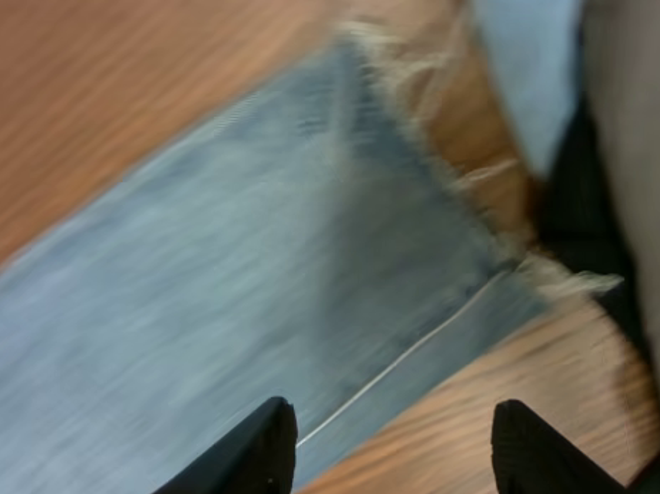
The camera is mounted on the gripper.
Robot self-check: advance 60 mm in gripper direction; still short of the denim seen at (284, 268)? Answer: Yes
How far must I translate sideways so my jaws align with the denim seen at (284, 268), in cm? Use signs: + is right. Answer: -4.3
